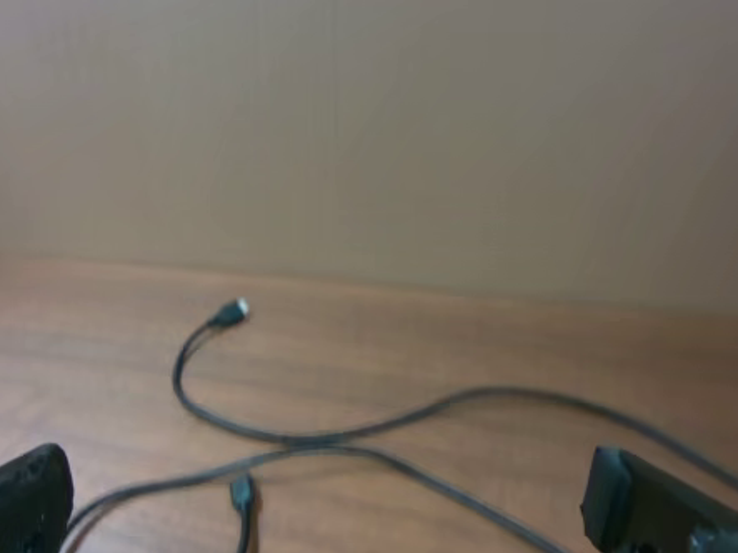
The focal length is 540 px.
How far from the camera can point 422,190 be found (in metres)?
0.602

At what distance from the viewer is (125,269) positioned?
733mm

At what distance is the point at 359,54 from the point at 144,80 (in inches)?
10.73

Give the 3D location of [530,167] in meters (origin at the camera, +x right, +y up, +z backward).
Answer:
(0.164, 0.112, -0.562)

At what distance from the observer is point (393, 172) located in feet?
1.973

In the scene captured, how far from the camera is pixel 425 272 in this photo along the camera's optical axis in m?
0.639

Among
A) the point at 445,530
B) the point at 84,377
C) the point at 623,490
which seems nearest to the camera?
the point at 623,490

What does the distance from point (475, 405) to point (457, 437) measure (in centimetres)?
4.3

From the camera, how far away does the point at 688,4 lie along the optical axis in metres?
0.476

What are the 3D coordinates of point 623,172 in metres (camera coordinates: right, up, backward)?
(0.248, 0.102, -0.541)

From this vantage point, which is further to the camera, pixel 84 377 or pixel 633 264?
pixel 633 264

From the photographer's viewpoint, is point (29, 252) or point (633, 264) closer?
point (633, 264)

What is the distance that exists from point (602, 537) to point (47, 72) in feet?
2.602

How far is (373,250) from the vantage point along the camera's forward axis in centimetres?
64.6

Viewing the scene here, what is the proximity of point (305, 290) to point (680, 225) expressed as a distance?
1.323ft

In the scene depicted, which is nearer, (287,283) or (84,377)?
(84,377)

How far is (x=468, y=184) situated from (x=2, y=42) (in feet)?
2.046

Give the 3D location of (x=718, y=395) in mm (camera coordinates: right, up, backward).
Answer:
(279, -95, -446)

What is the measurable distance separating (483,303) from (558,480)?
0.265 m

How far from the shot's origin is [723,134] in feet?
1.662

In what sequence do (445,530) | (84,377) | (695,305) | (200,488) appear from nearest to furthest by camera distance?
(445,530) < (200,488) < (84,377) < (695,305)

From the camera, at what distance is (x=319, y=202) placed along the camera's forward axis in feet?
2.099

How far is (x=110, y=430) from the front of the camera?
1.361 feet
